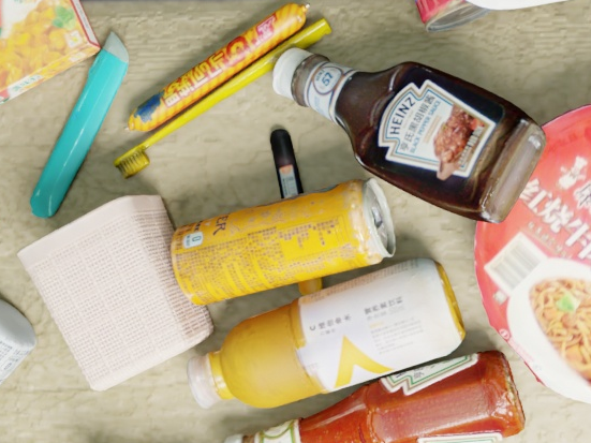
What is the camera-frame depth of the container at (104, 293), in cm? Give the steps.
Edges: (83, 216), (158, 365)
True size across the line of sight: about 11.8 cm
Size in the image = sqrt((158 - 83)^2 + (365 - 216)^2) = 167 px
Focal length: about 980 px
Depth = focal length * true size / size in the image = 980 * 11.8 / 167 = 69.2 cm
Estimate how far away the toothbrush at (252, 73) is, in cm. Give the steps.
Edges: (119, 171), (329, 22)
True size across the line of sight: about 18.8 cm
Size in the image = sqrt((329 - 119)^2 + (171 - 22)^2) = 257 px
Depth = focal length * true size / size in the image = 980 * 18.8 / 257 = 71.7 cm
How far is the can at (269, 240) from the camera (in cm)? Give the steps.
Edges: (172, 269), (391, 213)
True size across the line of sight: about 15.4 cm
Size in the image = sqrt((391 - 172)^2 + (269 - 213)^2) = 226 px
Depth = focal length * true size / size in the image = 980 * 15.4 / 226 = 66.8 cm
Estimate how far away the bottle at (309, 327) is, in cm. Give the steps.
Edges: (188, 385), (457, 301)
True size across the line of sight: about 19.2 cm
Size in the image = sqrt((457 - 188)^2 + (385 - 301)^2) = 282 px
Depth = focal length * true size / size in the image = 980 * 19.2 / 282 = 66.7 cm
